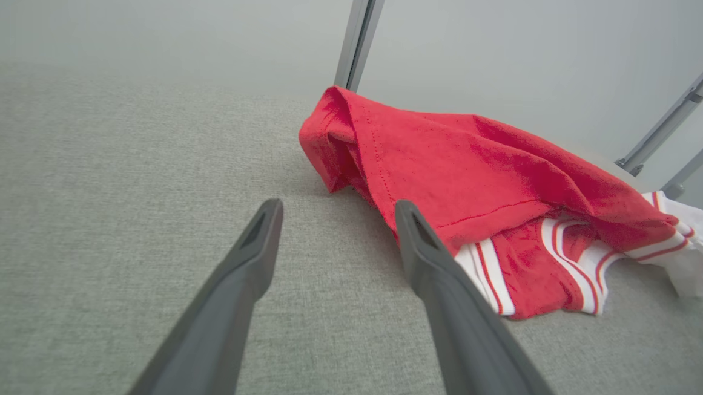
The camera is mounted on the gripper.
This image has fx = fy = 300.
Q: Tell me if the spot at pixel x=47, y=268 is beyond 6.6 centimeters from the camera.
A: Yes
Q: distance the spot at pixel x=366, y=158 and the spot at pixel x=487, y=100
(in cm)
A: ~73 centimeters
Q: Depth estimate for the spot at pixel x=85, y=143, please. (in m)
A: Approximately 0.21 meters.
